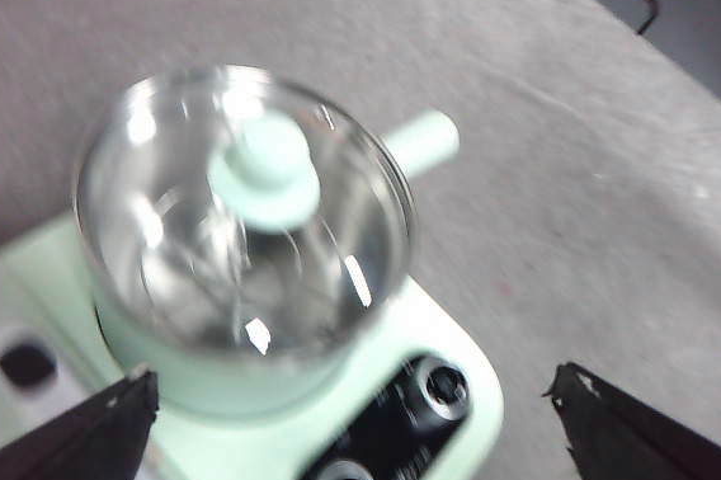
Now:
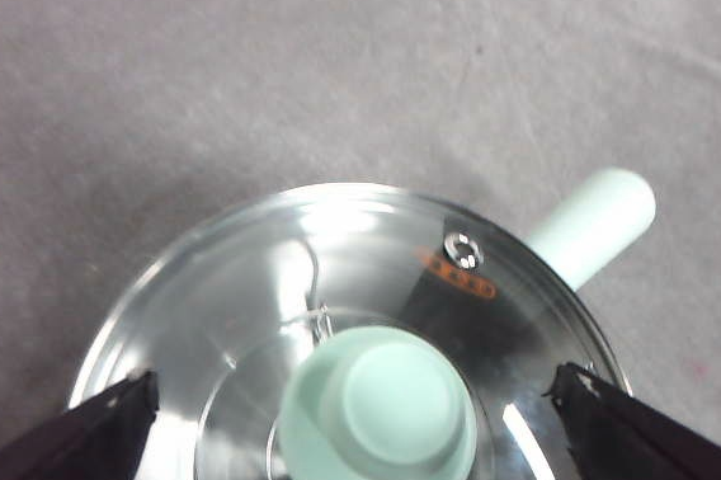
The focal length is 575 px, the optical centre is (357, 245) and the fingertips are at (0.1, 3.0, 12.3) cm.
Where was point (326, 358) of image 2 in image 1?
[240, 137]
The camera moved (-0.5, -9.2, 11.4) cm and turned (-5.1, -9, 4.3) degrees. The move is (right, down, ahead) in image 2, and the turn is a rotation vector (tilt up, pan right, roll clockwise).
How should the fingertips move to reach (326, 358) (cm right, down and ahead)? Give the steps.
Match in image 1: (240, 137)
Lens distortion: small
Corrected for the turn = (240, 137) rotated by (5.1, 9, -4.3) degrees = (321, 92)
Shift in y = 92 - 358 = -266 px
Pixels from centre = 92 - 245 = -153 px
Depth = (focal length * move down - pixels from centre * move ahead) / shift = (575 * (-9.2) - (-153) * 11.4) / (-266) = (-5290 - (-1744.2)) / (-266) = -3545.8 / (-266) = 13.3 cm
Right of the camera = (x - centre x) * depth / focal length = (326 - 357) * 13.3 / 575 = -0.7 cm
Down from the camera = (y - centre y) * depth / focal length = (358 - 245) * 13.3 / 575 = 2.6 cm
Offset = (right, down, depth) - fingertips = (-0.7, 2.6, 13.3) - (0.1, 3.0, 12.3) = (-0.8, -0.4, 1.0) cm
Between the fingers? maybe
